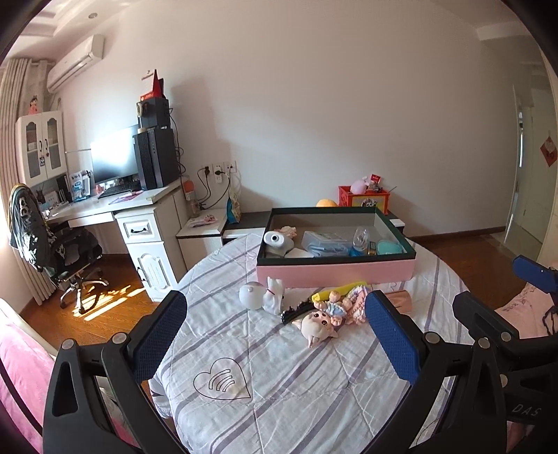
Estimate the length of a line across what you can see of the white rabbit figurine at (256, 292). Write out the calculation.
True span ≈ 6.5 cm
Opposite edges: (239, 289), (282, 298)
Apparent span = √((282 − 239)² + (298 − 289)²) = 44 px
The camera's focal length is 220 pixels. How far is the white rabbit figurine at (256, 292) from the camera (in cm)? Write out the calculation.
Distance = focal length × true span ÷ apparent span = 220 × 6.5 ÷ 44 = 32.5 cm
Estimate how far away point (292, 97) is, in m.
1.276
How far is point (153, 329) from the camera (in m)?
0.071
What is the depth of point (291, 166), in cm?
147.3
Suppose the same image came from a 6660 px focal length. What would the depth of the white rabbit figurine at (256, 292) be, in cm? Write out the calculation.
Distance = focal length × true span ÷ apparent span = 6660 × 6.5 ÷ 44 = 983.9 cm
